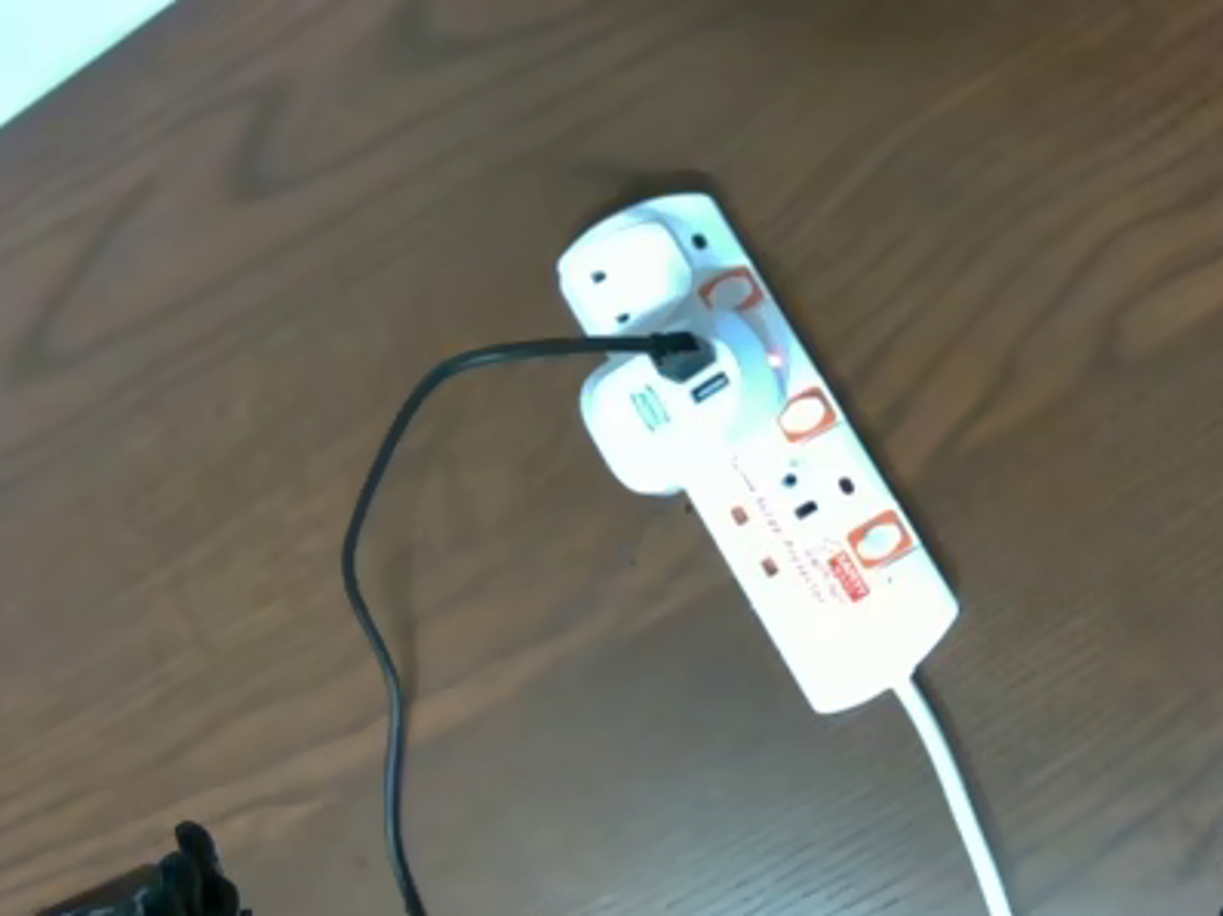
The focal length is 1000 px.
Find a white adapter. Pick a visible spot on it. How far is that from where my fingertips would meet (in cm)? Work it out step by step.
Where the fingertips would meet: pixel (705, 915), depth ≈ 9.5 cm
White adapter: pixel (720, 428), depth ≈ 34.2 cm
Forward = object depth − fingertip depth = 34.2 − 9.5 = 24.7 cm
Right of the fingertips ≈ 0.5 cm
Down from the fingertips ≈ -7.6 cm
Straight-line distance = √(forward² + right² + down²) = √(24.7² + 0.5² + (-7.6)²) = 25.8 cm
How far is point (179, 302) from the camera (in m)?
0.446
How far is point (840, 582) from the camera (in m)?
0.365
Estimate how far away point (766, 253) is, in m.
0.399
